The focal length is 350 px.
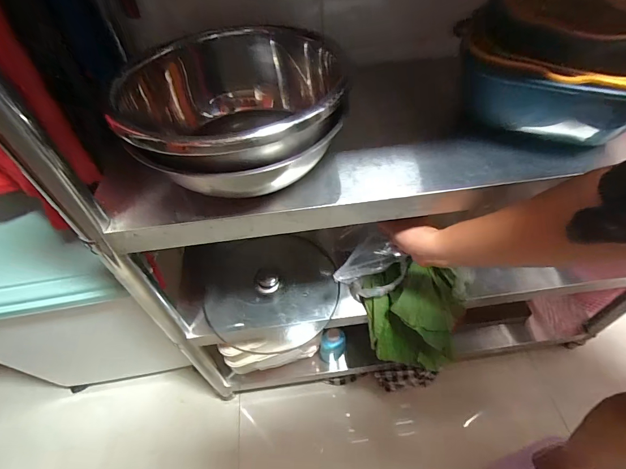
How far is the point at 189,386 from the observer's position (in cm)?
93.3

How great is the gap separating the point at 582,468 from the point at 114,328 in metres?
1.034

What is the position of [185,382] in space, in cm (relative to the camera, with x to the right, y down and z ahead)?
(-34.6, 40.1, 94.1)

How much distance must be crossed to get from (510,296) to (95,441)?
1046 mm

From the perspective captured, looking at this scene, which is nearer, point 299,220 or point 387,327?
point 299,220

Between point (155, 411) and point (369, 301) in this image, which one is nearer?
point (369, 301)

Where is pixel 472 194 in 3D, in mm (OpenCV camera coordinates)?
(195, -49, 425)

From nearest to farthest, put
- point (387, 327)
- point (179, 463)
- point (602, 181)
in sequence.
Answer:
point (602, 181)
point (387, 327)
point (179, 463)

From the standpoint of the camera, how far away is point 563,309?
3.005 feet

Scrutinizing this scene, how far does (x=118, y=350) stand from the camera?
2.856ft

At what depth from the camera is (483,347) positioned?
0.899 meters

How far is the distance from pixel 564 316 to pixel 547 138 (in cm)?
66.6

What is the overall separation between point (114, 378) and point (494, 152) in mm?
1021

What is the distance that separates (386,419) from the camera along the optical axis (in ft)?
3.322

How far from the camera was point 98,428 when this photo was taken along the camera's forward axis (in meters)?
0.907

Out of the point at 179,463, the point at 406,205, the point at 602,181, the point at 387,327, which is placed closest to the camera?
the point at 602,181

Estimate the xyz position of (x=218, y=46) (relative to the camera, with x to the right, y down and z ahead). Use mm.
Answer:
(-129, -256, 474)

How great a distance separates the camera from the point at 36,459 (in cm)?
87.9

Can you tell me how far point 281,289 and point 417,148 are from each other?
35.8 cm

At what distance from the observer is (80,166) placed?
19.13 inches

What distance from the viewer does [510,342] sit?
0.896 metres

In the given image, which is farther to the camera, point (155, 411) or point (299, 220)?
point (155, 411)

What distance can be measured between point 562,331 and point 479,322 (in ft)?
0.707
